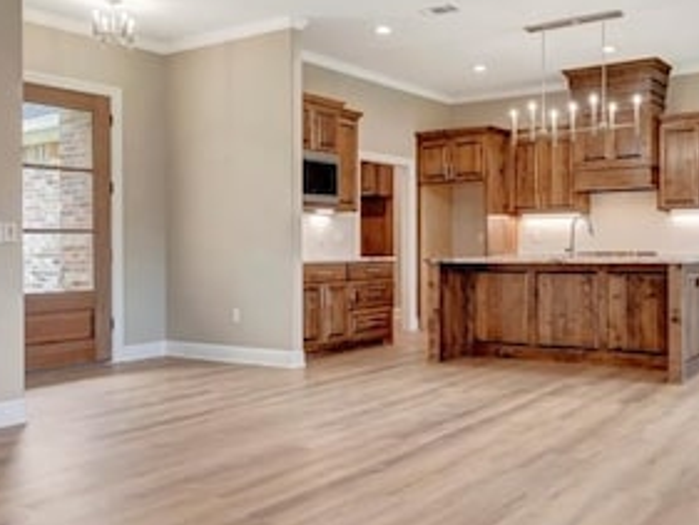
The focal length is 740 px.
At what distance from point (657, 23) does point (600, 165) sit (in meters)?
2.09

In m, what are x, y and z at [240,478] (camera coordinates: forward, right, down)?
(3.37, -0.45, 0.96)

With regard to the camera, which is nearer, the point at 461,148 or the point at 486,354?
the point at 486,354

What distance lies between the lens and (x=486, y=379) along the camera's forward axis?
5.52 meters

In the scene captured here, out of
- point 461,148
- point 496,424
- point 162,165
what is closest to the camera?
point 496,424

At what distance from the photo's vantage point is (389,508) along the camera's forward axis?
112 inches

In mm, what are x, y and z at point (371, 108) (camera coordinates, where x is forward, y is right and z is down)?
(8935, 337, -1818)

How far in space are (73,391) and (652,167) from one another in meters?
6.06

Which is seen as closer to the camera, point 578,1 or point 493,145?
point 578,1

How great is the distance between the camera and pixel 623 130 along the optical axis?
8.04 m

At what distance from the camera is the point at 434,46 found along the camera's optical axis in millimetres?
7562

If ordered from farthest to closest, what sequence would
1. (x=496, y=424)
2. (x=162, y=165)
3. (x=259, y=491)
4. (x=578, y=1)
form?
1. (x=162, y=165)
2. (x=578, y=1)
3. (x=496, y=424)
4. (x=259, y=491)

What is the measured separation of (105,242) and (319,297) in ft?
6.49

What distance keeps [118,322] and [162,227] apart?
3.29 feet

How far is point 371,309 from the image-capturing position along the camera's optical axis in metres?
7.93

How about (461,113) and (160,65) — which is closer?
(160,65)

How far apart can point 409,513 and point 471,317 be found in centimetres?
415

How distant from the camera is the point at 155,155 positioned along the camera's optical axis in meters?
7.70

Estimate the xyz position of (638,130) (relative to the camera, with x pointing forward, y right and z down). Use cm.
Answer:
(792, 328, -150)

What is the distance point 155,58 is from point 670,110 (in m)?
5.52

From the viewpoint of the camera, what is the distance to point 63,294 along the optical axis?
713 cm

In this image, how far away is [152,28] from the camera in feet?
23.7

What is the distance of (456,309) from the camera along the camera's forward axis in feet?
22.0
